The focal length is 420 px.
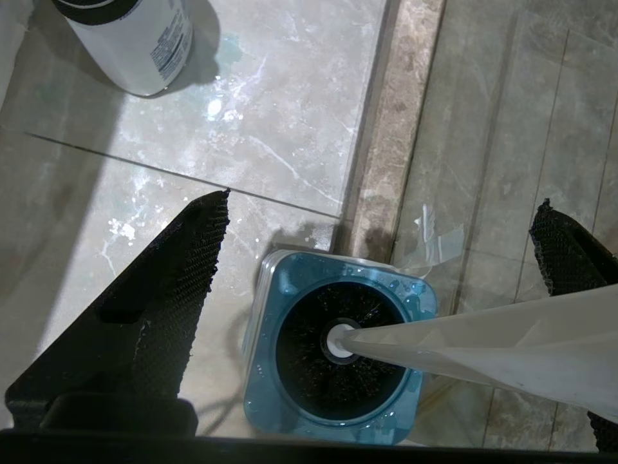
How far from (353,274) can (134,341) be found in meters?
0.172

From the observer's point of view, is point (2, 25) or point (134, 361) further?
point (2, 25)

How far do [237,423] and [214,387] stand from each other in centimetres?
4.1

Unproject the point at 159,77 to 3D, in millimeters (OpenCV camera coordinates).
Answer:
(-129, -133, 364)

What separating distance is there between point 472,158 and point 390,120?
10.6cm

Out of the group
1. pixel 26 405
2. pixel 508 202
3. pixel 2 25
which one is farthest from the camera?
pixel 508 202

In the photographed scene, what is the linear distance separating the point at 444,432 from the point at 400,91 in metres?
0.342

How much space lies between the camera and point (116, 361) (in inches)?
2.93

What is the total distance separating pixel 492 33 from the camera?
430 mm

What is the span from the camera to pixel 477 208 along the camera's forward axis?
0.423 m

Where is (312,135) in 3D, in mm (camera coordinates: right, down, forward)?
(3, -98, 417)

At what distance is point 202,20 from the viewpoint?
0.402 metres

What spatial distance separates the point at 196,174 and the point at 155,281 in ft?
1.053

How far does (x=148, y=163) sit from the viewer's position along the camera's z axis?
1.277ft

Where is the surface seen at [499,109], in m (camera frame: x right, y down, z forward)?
(0.206, -0.133, 0.432)

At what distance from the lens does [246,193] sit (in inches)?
15.90

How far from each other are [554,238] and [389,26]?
1.194 feet

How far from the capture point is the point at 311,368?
241 mm

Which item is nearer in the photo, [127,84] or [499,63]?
[127,84]

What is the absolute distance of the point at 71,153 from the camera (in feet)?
1.241

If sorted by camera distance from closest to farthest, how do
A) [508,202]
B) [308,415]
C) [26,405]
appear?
[26,405] < [308,415] < [508,202]

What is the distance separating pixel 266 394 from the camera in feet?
0.756

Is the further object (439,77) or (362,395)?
(439,77)
